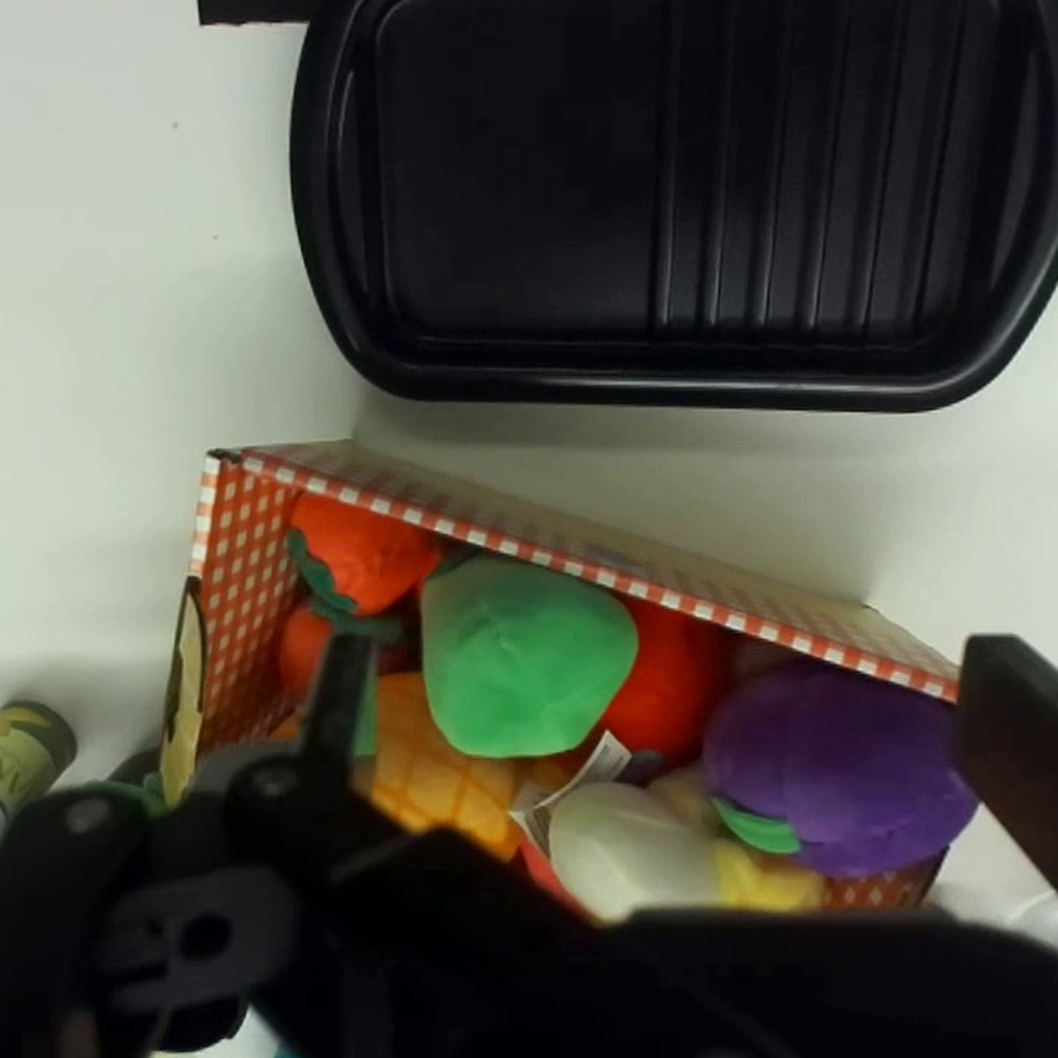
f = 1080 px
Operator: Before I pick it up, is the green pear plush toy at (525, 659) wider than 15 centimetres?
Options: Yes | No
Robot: No
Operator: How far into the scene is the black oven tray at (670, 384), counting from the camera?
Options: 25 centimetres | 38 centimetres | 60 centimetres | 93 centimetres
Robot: 38 centimetres
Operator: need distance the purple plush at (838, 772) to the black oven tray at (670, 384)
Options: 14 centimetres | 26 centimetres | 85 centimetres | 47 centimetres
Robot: 14 centimetres
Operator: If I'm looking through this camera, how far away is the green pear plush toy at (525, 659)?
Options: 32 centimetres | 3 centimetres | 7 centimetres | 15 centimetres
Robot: 32 centimetres
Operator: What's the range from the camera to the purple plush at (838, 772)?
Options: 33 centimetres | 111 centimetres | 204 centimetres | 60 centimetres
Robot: 33 centimetres
